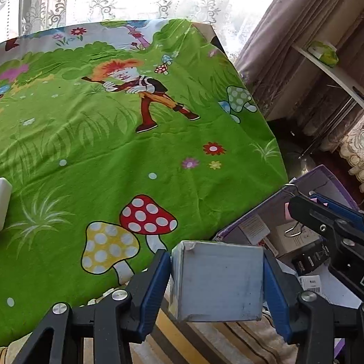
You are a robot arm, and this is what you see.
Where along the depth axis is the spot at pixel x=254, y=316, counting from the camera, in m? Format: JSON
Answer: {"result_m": 0.08}
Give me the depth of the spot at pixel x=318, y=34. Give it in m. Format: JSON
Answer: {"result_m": 0.73}
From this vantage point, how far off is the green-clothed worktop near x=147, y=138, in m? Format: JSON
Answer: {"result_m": 0.30}
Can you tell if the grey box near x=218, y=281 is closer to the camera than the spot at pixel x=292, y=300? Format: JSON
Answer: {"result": false}
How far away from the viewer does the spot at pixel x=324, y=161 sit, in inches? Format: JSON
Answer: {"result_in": 59}
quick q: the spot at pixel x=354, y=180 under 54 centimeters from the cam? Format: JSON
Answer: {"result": false}
